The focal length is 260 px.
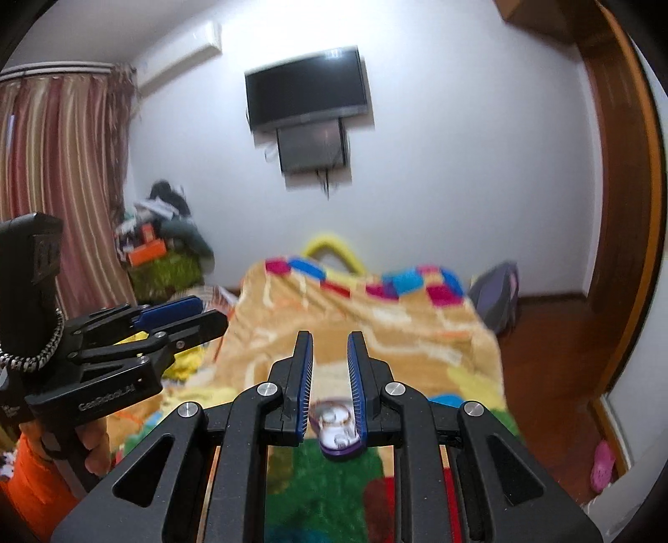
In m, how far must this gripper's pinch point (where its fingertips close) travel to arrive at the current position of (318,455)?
0.265

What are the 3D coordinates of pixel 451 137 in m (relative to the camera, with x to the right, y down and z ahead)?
(0.723, -0.799, 1.204)

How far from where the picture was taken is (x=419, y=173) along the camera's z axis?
52.68 inches

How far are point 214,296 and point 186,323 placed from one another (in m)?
1.151

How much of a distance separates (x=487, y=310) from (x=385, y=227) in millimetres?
784

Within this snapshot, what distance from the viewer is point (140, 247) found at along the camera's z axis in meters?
1.392

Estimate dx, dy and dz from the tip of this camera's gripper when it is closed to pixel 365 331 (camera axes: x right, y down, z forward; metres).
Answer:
(0.085, 0.083, 0.423)

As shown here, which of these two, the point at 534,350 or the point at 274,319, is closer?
the point at 274,319

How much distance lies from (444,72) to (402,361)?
157.6cm

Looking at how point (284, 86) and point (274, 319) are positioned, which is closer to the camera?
point (274, 319)

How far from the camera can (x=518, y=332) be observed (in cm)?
123.8

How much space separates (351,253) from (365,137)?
72.0 centimetres

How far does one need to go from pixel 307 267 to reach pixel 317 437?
26.37 inches

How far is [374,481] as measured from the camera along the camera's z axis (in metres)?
0.240

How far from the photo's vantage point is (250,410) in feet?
0.220

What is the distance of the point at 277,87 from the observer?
1224 millimetres

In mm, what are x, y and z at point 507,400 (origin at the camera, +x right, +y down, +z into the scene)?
(833, 567, 863)

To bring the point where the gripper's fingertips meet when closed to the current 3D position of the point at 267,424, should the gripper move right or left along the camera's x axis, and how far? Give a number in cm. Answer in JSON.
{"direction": "left", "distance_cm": 1.8}

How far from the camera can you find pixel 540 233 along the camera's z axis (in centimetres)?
125.6

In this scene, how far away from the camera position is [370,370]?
8.9cm

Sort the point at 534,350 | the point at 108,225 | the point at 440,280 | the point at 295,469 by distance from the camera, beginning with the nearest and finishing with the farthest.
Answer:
the point at 295,469
the point at 440,280
the point at 534,350
the point at 108,225

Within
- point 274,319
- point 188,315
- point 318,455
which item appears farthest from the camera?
point 274,319

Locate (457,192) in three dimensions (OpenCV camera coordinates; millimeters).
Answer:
(778, -495, 1322)

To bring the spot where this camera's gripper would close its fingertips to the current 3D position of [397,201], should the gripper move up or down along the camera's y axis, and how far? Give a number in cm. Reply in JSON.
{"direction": "up", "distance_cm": 47.4}

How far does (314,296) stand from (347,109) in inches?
42.75

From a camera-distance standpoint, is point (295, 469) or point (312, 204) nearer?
point (295, 469)

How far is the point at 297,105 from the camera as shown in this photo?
1.255 metres
